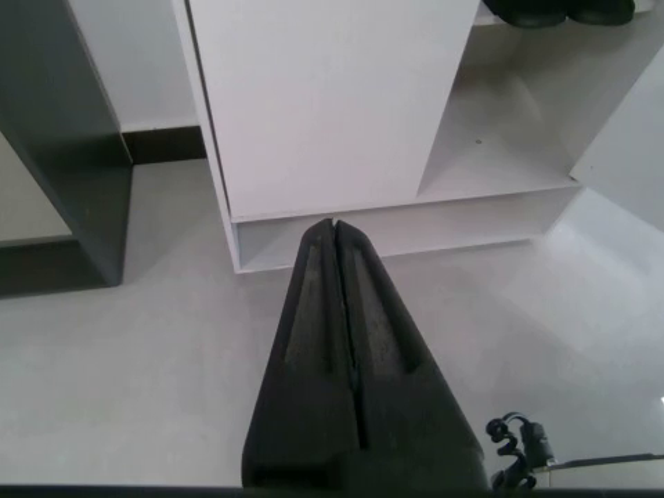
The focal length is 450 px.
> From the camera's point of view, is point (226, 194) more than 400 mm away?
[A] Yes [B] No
A
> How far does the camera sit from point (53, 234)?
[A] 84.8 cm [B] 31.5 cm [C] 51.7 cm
C
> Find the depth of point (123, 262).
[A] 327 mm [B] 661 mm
B
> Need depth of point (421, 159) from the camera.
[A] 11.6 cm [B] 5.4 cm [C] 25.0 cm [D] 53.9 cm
D
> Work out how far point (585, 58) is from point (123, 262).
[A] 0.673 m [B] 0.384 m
A
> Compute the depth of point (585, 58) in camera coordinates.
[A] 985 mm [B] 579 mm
B
